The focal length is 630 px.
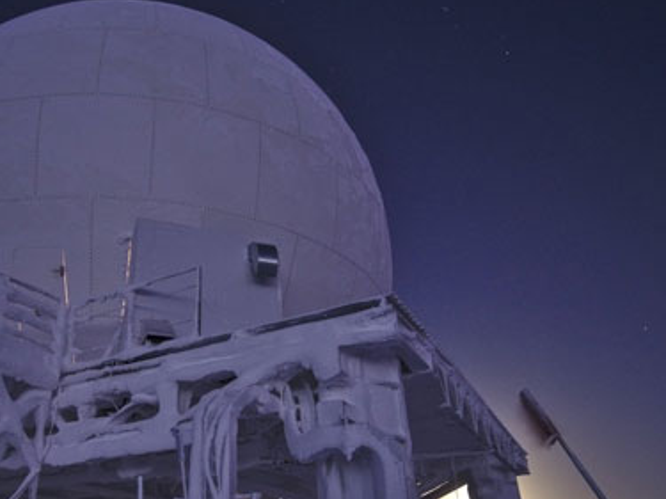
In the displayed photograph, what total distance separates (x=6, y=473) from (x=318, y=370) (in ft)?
19.5

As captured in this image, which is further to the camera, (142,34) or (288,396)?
(142,34)

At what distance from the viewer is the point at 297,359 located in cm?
811

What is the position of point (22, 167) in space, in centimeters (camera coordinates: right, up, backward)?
(-628, 168, -1202)

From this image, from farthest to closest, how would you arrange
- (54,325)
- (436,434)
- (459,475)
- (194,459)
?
1. (459,475)
2. (436,434)
3. (54,325)
4. (194,459)

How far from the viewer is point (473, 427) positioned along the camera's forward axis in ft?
40.8

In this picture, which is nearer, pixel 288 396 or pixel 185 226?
pixel 288 396

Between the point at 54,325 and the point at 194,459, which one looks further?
the point at 54,325

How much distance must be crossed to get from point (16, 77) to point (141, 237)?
556 centimetres

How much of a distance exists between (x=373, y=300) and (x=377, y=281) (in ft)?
26.5

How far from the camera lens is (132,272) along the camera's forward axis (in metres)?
10.8

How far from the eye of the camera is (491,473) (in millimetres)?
15498

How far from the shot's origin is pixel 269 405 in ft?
26.3

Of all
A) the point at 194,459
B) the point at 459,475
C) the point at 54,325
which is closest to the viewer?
the point at 194,459

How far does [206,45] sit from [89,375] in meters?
8.86

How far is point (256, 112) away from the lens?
14.2 metres

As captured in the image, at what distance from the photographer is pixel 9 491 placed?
10958 mm

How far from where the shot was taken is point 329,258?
46.8 ft

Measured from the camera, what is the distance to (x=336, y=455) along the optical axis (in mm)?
7550

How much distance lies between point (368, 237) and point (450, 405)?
600 centimetres

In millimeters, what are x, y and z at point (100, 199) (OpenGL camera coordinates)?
(-4577, 991, -11912)

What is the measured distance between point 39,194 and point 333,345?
24.1 ft

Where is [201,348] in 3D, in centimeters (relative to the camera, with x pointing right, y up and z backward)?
(-190, -144, -883)
